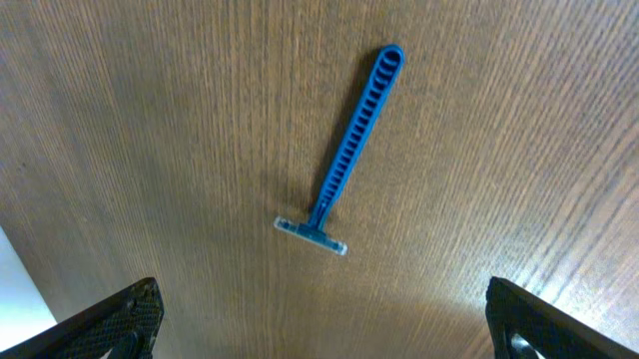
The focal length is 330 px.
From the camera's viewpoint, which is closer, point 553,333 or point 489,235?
point 553,333

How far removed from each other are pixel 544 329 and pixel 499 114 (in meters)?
0.105

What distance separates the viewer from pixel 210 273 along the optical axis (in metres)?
0.250

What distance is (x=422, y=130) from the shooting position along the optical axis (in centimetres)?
15.9

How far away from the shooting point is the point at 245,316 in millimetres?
269

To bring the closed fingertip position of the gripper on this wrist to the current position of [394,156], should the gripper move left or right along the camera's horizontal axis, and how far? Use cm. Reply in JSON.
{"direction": "right", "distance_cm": 4.1}

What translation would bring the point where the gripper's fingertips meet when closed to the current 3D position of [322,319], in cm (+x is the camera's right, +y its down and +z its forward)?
(0.5, 7.4, 15.5)

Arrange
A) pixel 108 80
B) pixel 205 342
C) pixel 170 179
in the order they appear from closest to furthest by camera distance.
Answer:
pixel 108 80 < pixel 170 179 < pixel 205 342

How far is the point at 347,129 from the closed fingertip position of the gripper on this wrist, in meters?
0.090

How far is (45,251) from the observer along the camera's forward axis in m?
0.282

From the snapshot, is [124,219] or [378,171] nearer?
[378,171]

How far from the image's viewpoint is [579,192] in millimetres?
159

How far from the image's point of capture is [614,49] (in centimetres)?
12.7

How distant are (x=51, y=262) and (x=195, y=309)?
5.51 inches

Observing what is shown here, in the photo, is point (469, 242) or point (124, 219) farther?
point (124, 219)

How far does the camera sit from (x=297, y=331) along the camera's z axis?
0.868ft

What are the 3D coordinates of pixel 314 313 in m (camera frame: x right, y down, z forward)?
(-0.002, 0.104, 0.248)

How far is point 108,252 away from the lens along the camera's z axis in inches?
10.39

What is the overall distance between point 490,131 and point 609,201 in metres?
0.071

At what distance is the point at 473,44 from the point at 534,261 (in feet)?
0.425

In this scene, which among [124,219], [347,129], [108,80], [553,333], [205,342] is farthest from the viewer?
[205,342]

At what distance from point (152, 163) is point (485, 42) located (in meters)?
0.195

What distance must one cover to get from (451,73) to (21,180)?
302 millimetres

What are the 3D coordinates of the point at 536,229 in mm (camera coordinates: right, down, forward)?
(119, 28, 174)

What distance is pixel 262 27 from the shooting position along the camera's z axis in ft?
0.491

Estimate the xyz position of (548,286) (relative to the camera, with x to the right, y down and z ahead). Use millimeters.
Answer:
(138, 65, 191)

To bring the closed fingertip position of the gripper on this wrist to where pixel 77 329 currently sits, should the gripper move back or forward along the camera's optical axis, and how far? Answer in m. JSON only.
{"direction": "back", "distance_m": 0.030}
